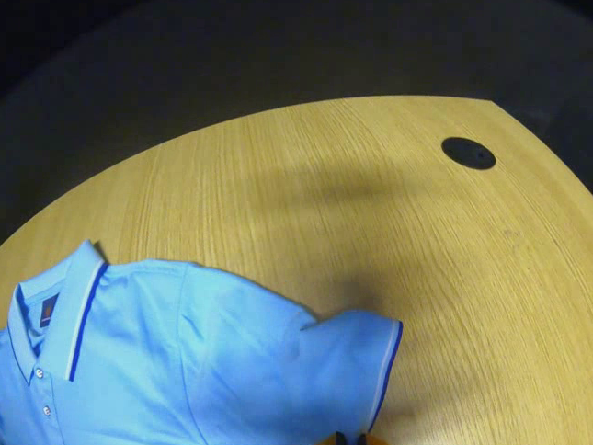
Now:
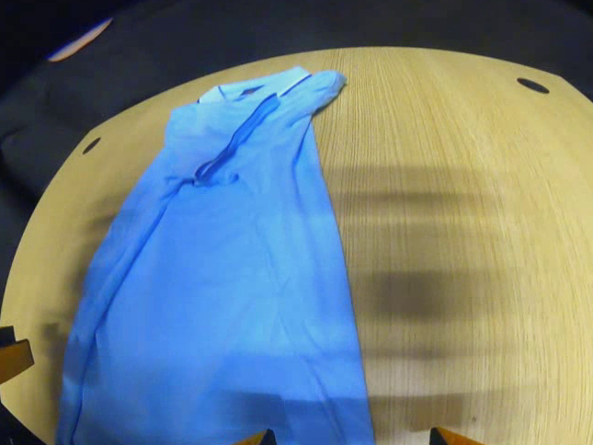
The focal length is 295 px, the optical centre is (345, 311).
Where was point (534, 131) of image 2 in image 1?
[512, 335]
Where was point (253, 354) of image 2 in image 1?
out of view
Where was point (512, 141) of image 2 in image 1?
[474, 404]
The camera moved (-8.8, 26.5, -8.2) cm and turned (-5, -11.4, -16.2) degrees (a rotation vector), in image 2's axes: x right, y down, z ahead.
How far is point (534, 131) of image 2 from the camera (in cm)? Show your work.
In image 1: (512, 335)
Lens distortion: too large to triangulate
Estimated depth ≈ 22.1 cm
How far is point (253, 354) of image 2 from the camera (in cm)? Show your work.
In image 1: out of view, so can't triangulate
Estimated depth ≈ 18.3 cm
